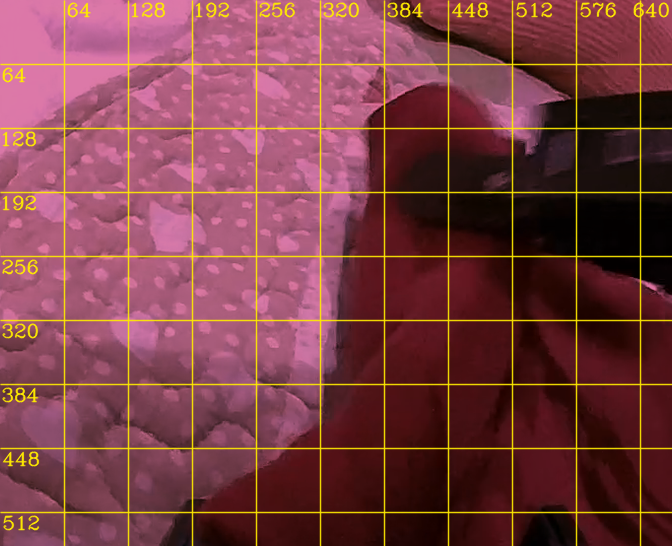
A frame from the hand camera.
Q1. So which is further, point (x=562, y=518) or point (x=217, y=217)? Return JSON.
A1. {"result": "point (x=217, y=217)"}

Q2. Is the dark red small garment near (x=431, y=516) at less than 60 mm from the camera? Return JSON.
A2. {"result": false}

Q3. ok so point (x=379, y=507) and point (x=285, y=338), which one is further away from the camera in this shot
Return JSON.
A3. {"result": "point (x=285, y=338)"}

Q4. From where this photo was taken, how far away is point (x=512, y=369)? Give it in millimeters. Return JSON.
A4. {"result_mm": 146}

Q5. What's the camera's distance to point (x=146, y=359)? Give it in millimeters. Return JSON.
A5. {"result_mm": 128}

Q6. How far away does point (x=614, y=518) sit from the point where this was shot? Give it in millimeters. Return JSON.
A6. {"result_mm": 137}

